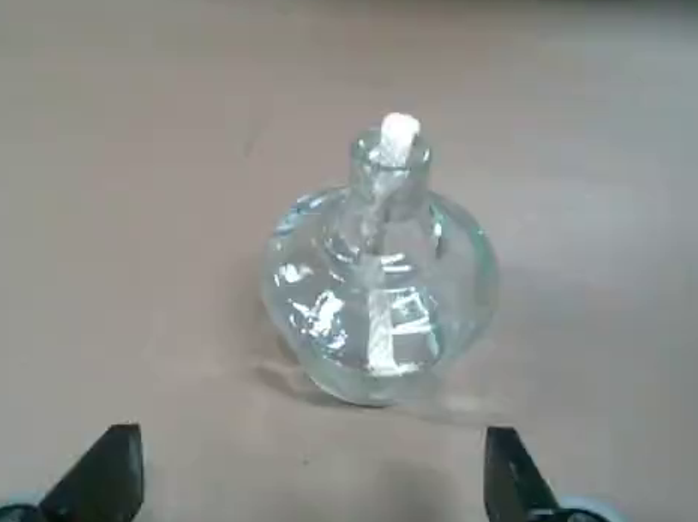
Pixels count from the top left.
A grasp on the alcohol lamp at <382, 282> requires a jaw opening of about 7.8 centimeters.
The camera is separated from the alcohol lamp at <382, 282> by 18.6 centimeters.
